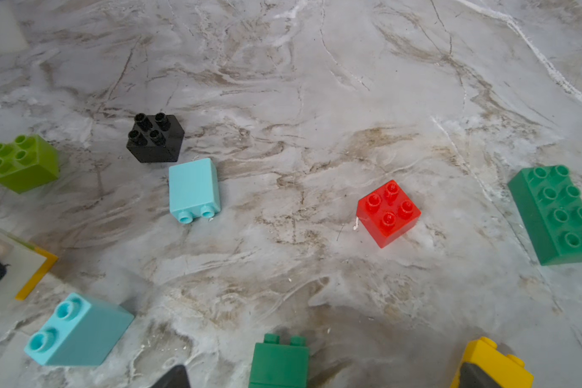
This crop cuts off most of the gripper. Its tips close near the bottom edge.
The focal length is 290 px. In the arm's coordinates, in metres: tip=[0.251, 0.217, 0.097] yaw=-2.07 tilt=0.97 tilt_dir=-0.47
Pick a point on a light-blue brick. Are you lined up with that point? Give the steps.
Light-blue brick: pixel (88, 323)
Spot straight below the gripper: (332, 383)
Gap right in the picture ~ -0.132 m
Gap up in the picture ~ 0.025 m
Picture right, in the arm's axes = (cos(yaw), sin(yaw)) = (cos(-2.07), sin(-2.07)) = (-0.479, -0.878)
Picture up, in the arm's axes = (-sin(yaw), cos(yaw)) = (0.878, -0.479)
Move = gap right * picture right + gap up * picture up = -0.132 * (-0.479, -0.878) + 0.025 * (0.878, -0.479) = (0.085, 0.104) m
Target = tip + move = (0.251, 0.217) + (0.085, 0.104) = (0.336, 0.321) m
Distance to move = sqrt(0.085**2 + 0.104**2) = 0.134 m
Lined up (within 0.02 m)? 0.134 >= 0.02, so no
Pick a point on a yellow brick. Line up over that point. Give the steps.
Yellow brick: pixel (505, 370)
Spot straight below the gripper: (332, 383)
Gap right in the picture ~ 0.096 m
Gap up in the picture ~ 0.007 m
Picture right, in the arm's axes = (cos(yaw), sin(yaw)) = (cos(-2.07), sin(-2.07)) = (-0.479, -0.878)
Picture up, in the arm's axes = (-sin(yaw), cos(yaw)) = (0.878, -0.479)
Move = gap right * picture right + gap up * picture up = 0.096 * (-0.479, -0.878) + 0.007 * (0.878, -0.479) = (-0.040, -0.088) m
Target = tip + move = (0.251, 0.217) + (-0.040, -0.088) = (0.211, 0.129) m
Distance to move = sqrt((-0.040)**2 + (-0.088)**2) = 0.097 m
Lined up before the move (within 0.02 m)? 0.097 >= 0.02, so no
